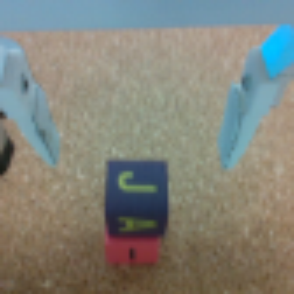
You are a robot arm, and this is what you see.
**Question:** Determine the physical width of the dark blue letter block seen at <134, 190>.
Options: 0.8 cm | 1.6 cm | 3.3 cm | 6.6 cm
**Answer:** 3.3 cm

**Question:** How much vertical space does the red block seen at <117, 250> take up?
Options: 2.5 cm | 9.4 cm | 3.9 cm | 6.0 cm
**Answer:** 3.9 cm

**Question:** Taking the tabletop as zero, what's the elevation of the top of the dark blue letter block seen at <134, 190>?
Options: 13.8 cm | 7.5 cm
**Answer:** 7.5 cm

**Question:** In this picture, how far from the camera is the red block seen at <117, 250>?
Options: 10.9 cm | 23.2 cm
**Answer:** 23.2 cm

